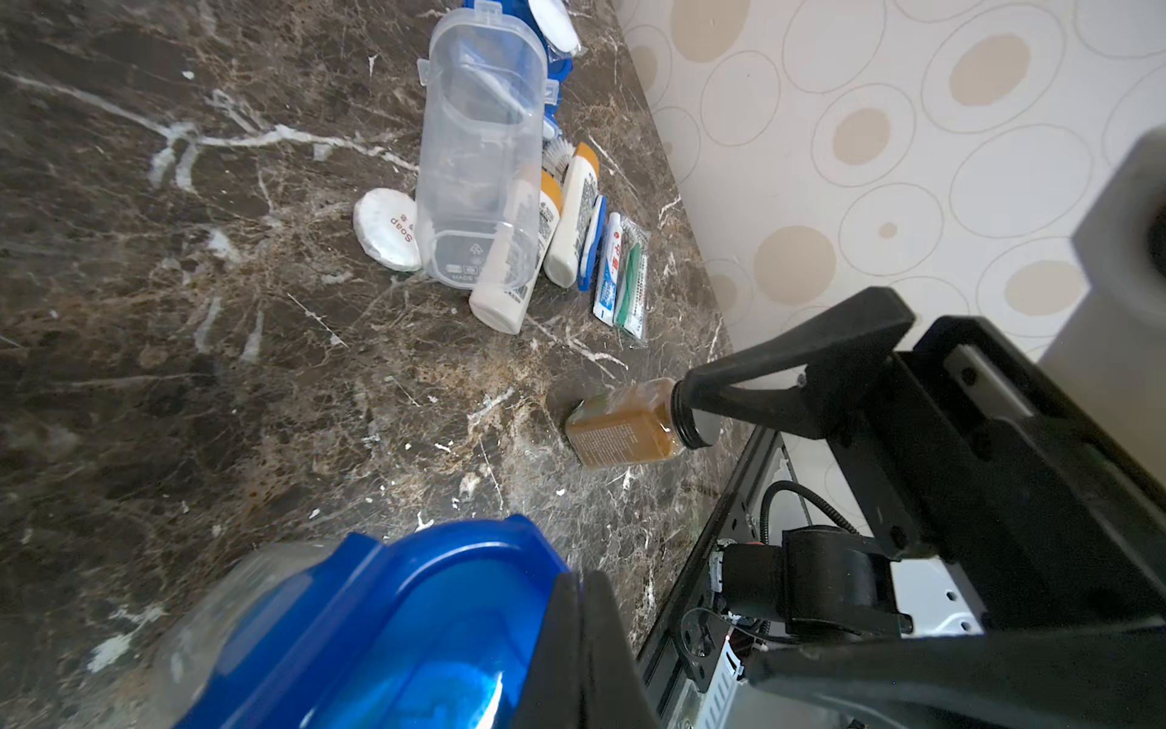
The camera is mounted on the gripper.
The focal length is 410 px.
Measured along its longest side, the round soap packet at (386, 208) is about 4.4 cm.
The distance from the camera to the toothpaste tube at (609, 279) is 38.2 cm.
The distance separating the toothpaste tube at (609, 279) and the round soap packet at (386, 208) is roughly 20.4 cm.
